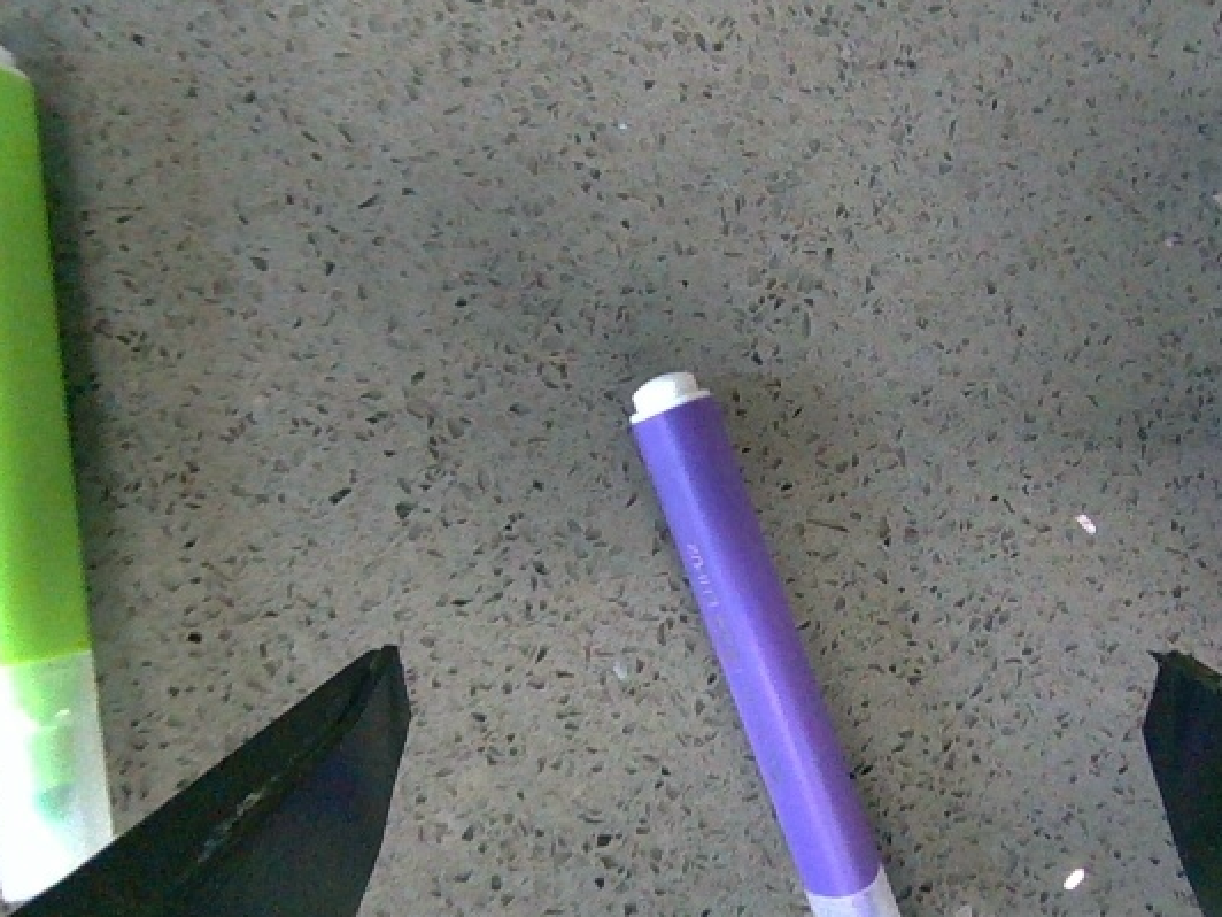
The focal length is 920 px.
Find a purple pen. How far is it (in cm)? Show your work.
Pixel: (681, 437)
Opposite edges: (745, 724), (821, 696)
Size in pixels = sqrt((821 - 745)^2 + (724 - 696)^2) = 81 px
True size: about 1.4 cm
Depth = focal length * true size / size in pixels = 920 * 1.4 / 81 = 15.9 cm
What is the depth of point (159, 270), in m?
0.155
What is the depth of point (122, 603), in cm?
15.1
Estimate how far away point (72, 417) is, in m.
0.151
